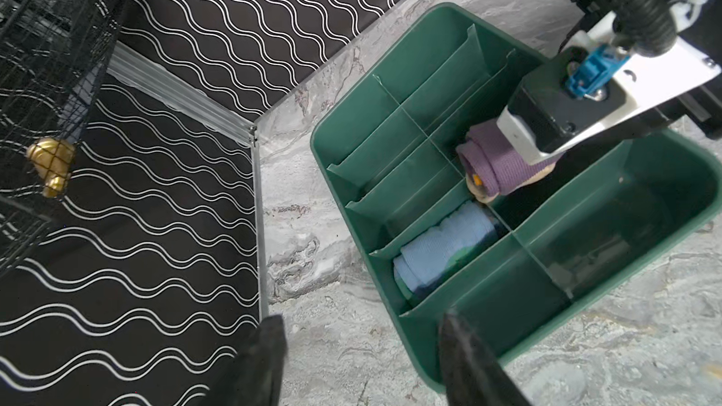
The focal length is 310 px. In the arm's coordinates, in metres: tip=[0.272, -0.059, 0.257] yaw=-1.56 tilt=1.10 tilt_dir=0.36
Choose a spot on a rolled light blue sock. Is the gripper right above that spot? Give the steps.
Rolled light blue sock: at (444, 244)
Going straight down, the gripper lands at: (498, 344)
Offset right in the picture ≈ -0.029 m
Offset up in the picture ≈ 0.076 m
Picture right, in the arm's axes = (cos(yaw), sin(yaw)) = (cos(-1.56), sin(-1.56)) = (0.011, -1.000)
Picture up, in the arm's axes = (-sin(yaw), cos(yaw)) = (1.000, 0.011)
Move = offset right · picture right + offset up · picture up = -0.029 · (0.011, -1.000) + 0.076 · (1.000, 0.011) = (0.076, 0.030) m
New position = tip + move = (0.272, -0.059) + (0.076, 0.030) = (0.348, -0.029) m
Distance to move = √(0.076² + 0.030²) = 0.082 m
Lined up (within 0.02 m)? 0.082 ≥ 0.02, so no
